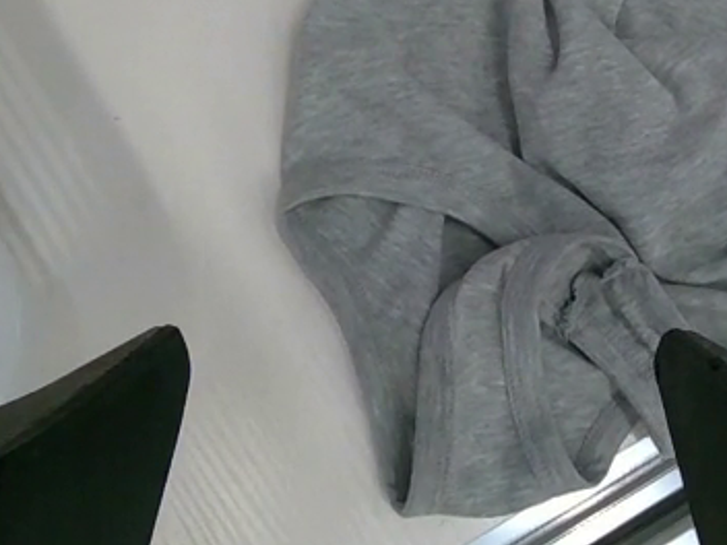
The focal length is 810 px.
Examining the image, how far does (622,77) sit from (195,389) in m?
0.20

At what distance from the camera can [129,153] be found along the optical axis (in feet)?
1.06

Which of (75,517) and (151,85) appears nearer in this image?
(75,517)

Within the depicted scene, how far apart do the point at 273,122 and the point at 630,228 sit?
147mm

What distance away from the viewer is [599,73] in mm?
302

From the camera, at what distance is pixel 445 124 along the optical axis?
0.31m

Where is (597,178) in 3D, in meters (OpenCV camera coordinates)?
(0.091, -0.036, 0.303)

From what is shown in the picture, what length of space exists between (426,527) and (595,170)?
15.3cm

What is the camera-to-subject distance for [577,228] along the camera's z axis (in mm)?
304

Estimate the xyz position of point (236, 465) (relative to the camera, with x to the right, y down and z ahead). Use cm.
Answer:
(-4.7, 7.3, 31.3)

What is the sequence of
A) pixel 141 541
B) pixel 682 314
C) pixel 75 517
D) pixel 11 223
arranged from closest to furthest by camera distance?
pixel 75 517
pixel 141 541
pixel 682 314
pixel 11 223

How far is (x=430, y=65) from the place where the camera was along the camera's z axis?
1.068 ft

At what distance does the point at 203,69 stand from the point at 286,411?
0.458 feet

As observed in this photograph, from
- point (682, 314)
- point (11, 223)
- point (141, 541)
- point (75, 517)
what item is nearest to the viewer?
point (75, 517)

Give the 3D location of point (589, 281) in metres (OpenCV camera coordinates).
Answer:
(0.087, 0.004, 0.303)

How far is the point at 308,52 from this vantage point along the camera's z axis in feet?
1.05

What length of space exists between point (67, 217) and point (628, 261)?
0.707ft

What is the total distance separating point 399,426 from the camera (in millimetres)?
311

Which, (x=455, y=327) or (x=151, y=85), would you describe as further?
(x=151, y=85)

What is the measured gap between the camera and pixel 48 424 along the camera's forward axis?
10.3 centimetres

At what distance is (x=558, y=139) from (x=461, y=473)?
0.13m

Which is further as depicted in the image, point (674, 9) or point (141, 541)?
point (674, 9)

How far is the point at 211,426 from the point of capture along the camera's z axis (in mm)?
314
